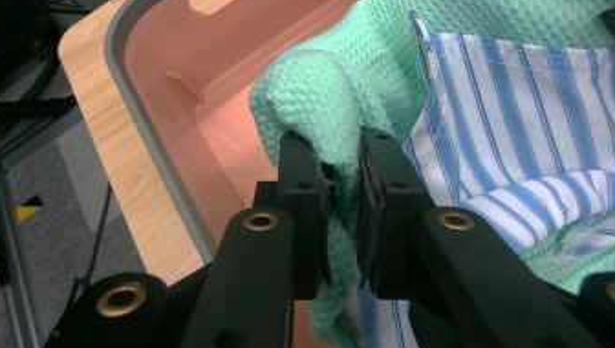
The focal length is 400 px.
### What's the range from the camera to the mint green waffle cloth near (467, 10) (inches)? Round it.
Its depth is about 5 in.

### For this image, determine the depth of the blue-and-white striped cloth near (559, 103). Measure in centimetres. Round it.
It's about 12 cm away.

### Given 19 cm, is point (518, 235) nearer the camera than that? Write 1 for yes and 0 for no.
1

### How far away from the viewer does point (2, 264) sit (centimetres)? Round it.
I'd say 108 cm.

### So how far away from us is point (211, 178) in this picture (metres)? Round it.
Looks like 0.23 m.

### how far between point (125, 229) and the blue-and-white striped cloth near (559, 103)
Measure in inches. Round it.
Best guess: 43 in.

